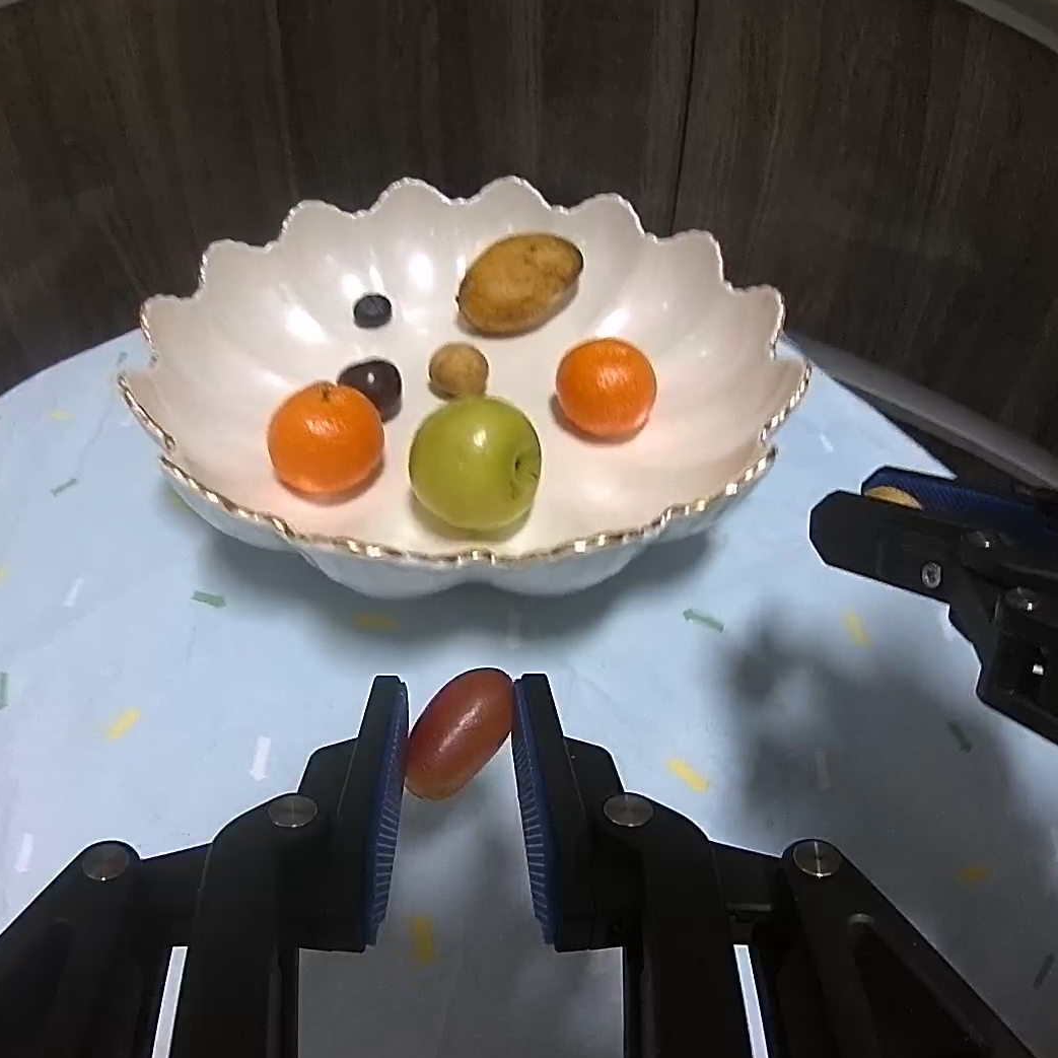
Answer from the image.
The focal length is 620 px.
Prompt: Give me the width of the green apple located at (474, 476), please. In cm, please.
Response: 4.8

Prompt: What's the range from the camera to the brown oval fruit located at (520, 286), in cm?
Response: 30.4

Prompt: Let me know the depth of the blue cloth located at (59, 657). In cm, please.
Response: 20.6

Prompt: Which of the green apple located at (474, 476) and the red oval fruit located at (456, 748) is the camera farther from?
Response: green apple

